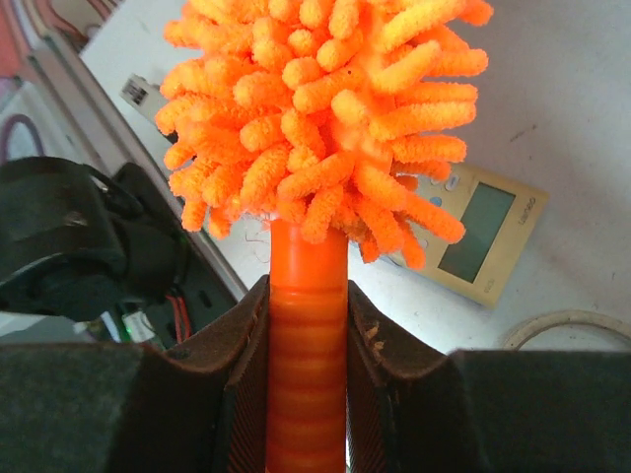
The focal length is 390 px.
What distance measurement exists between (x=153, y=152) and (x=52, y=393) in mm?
364

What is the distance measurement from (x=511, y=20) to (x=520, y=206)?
13.2 cm

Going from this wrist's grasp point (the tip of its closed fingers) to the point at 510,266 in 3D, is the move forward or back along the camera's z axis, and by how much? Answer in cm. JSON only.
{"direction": "forward", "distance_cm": 8.1}

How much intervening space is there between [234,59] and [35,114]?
0.442 metres

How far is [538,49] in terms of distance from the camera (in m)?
0.254

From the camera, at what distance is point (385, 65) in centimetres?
10.2

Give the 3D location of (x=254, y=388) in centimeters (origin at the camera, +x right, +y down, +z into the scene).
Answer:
(-1.3, 3.2, 8.5)

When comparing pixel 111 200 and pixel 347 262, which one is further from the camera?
pixel 111 200

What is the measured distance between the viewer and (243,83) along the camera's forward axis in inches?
3.75

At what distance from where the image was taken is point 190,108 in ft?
0.334

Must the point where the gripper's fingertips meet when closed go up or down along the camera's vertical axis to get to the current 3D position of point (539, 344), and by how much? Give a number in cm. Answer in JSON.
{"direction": "down", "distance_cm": 4.5}

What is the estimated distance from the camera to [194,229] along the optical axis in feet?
0.380

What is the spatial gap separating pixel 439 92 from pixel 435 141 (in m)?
0.013

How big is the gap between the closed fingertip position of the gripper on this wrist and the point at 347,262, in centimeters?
3.6

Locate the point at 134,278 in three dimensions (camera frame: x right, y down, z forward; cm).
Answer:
(-12.6, 2.6, 27.2)

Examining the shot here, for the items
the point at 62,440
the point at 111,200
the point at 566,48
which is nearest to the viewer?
the point at 62,440

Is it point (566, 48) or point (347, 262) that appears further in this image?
point (566, 48)

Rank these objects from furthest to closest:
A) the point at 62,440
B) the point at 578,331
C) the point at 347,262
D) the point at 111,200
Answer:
1. the point at 111,200
2. the point at 578,331
3. the point at 347,262
4. the point at 62,440

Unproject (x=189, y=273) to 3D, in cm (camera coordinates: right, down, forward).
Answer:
(-10.2, 2.7, 31.8)

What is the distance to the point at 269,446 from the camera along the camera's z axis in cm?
11.0

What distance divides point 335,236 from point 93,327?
331mm

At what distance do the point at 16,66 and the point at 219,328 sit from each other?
1.704ft

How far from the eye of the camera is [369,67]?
0.101 meters

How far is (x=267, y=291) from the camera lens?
126 mm

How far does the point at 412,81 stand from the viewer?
9.9 cm

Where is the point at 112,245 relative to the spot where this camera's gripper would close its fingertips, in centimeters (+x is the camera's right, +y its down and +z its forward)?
(-11.3, -1.4, 7.2)
